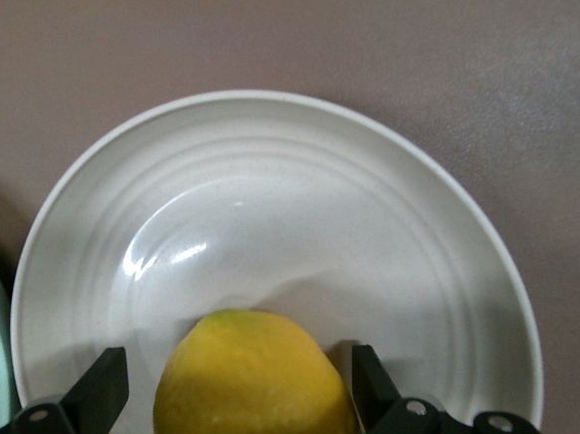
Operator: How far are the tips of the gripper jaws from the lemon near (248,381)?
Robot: About 5.2 cm.
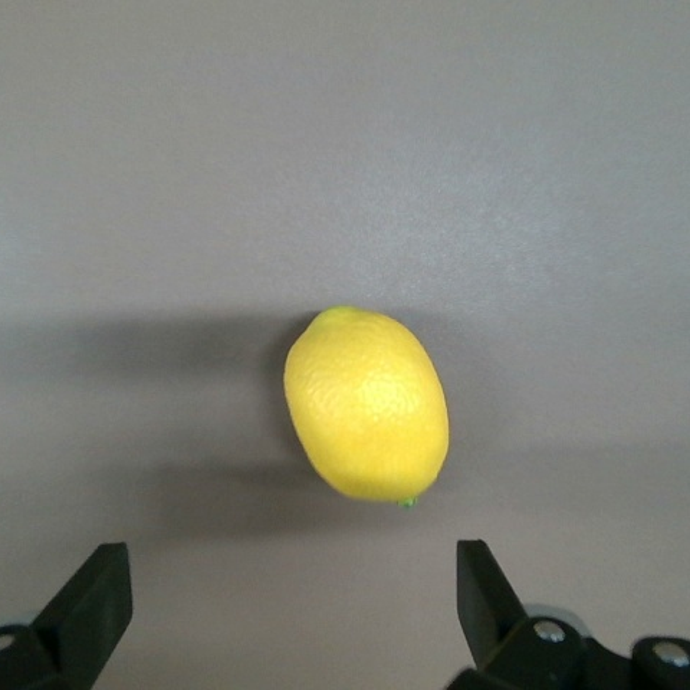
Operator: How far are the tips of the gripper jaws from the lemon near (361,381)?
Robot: About 7.1 cm.
